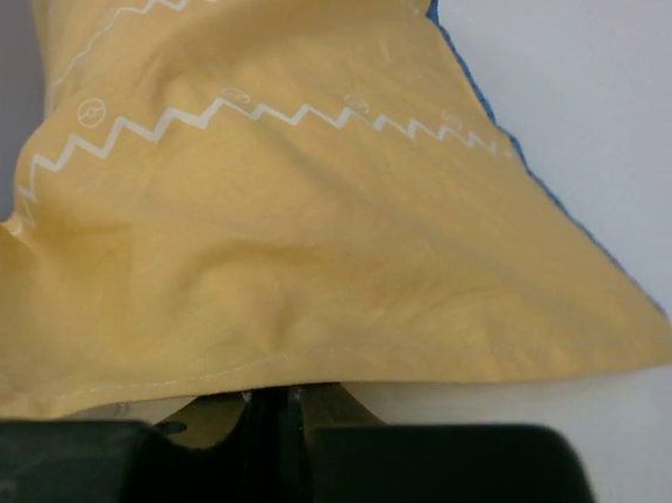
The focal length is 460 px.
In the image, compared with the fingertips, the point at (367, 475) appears lower.
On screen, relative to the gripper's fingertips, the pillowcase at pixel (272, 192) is higher.
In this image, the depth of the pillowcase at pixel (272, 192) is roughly 7 in.
